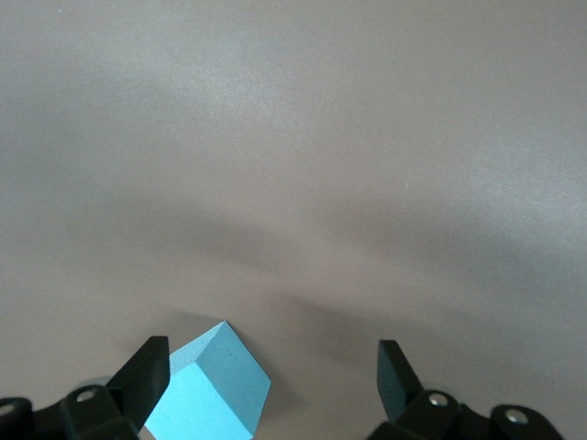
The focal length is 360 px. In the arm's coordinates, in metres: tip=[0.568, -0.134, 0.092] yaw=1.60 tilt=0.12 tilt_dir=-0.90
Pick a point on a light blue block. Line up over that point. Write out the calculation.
Light blue block: at (210, 390)
Where the gripper would land: (295, 287)
Gap right in the picture ≈ -0.047 m
Gap up in the picture ≈ -0.047 m
Picture right, in the arm's axes = (cos(yaw), sin(yaw)) = (cos(1.60), sin(1.60)) = (-0.029, 1.000)
Picture up, in the arm's axes = (-sin(yaw), cos(yaw)) = (-1.000, -0.029)
Move = gap right × picture right + gap up × picture up = -0.047 × (-0.029, 1.000) + (-0.047) × (-1.000, -0.029) = (0.048, -0.046) m
Goal = tip + move = (0.568, -0.134) + (0.048, -0.046) = (0.616, -0.180) m
Distance to move = √(0.048² + (-0.046)²) = 0.066 m
Lined up before the move (within 0.02 m)? 0.066 ≥ 0.02, so no
